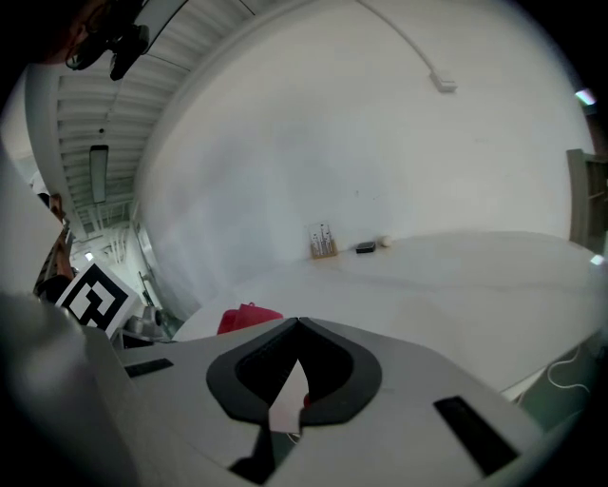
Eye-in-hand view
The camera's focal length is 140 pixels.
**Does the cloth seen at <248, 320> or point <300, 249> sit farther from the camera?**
point <300, 249>

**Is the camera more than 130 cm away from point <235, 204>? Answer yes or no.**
No.

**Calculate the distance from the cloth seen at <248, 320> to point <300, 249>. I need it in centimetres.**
51.3

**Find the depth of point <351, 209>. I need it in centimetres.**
52.9

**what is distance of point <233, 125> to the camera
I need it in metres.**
0.575

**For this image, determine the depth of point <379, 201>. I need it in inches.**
18.9

